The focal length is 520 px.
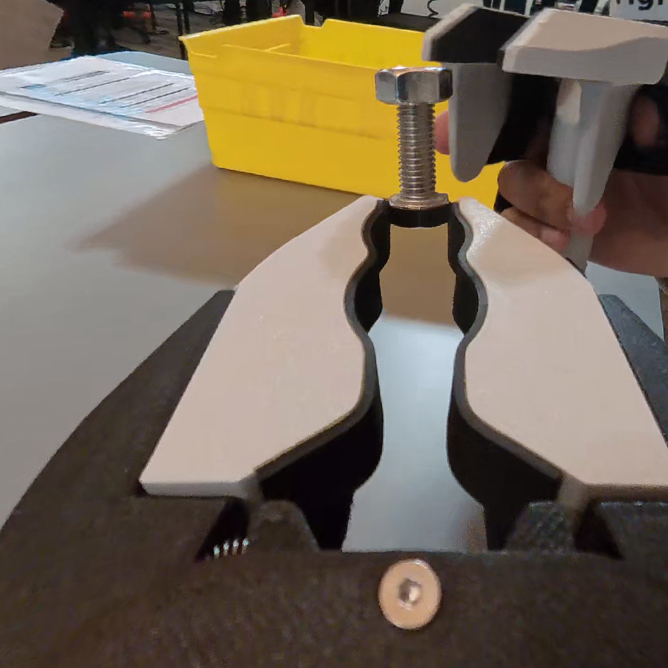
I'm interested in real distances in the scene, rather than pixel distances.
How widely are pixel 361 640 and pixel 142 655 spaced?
1.9 cm

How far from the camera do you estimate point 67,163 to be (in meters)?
0.44

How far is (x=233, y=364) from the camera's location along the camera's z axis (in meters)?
0.09

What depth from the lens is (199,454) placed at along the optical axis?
0.07m

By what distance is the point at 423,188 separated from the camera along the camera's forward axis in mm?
125

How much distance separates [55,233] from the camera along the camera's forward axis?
1.163ft

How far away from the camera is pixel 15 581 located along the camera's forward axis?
2.64 inches

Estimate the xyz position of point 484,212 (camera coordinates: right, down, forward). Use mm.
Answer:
(35, -28, 111)

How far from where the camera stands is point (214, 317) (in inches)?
3.74

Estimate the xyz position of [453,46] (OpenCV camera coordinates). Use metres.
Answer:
(0.032, -0.078, 0.125)

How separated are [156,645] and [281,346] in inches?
1.62

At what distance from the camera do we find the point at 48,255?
33.4 centimetres

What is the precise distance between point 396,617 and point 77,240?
1.133 ft

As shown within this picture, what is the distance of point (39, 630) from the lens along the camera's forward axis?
63mm

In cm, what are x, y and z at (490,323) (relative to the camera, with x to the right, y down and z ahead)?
(2.7, -0.3, 8.5)
